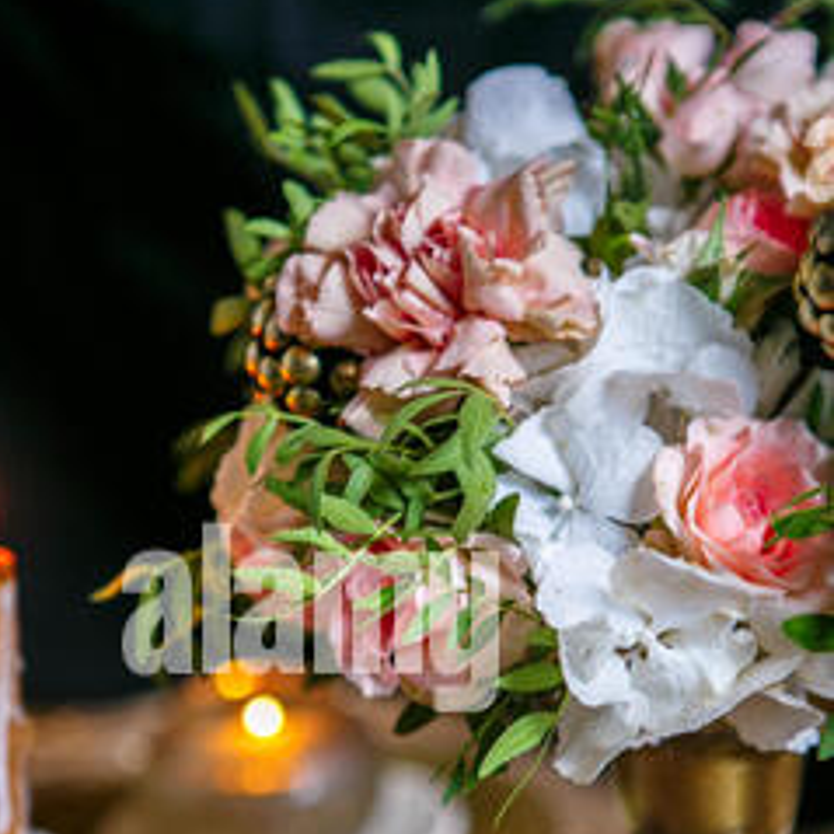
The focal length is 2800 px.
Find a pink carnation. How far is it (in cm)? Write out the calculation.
Location: (441, 270)
Endpoints: (280, 287), (577, 256)
Apparent span = sqrt((577 - 280)^2 + (287 - 256)^2) = 299 px
True span: about 7.1 cm
Distance = focal length * true span / apparent span = 2800 * 7.1 / 299 = 66.5 cm
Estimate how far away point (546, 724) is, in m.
0.663
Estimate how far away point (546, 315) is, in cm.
65.8
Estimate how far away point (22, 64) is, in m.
1.046
